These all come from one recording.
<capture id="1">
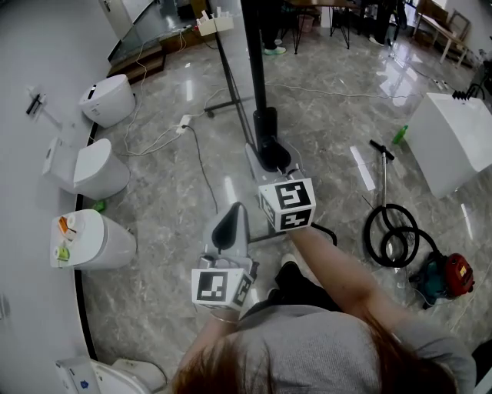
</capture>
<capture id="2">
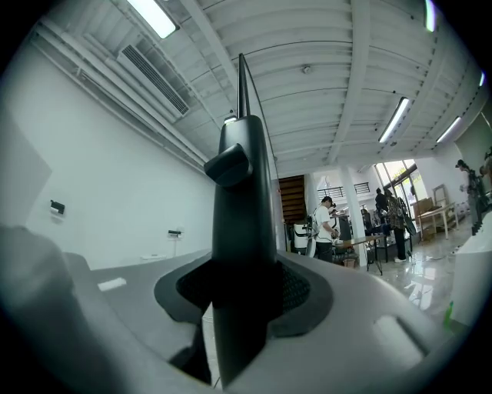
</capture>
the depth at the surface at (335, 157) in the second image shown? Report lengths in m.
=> about 2.5 m
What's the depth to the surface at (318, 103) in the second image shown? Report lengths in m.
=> about 1.3 m
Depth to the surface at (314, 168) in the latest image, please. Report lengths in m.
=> about 2.7 m
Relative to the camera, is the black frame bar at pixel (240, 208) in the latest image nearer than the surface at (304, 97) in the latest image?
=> yep
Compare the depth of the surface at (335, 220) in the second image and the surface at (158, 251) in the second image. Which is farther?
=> the surface at (335, 220) in the second image
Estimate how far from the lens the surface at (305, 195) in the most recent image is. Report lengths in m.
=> about 3.6 m
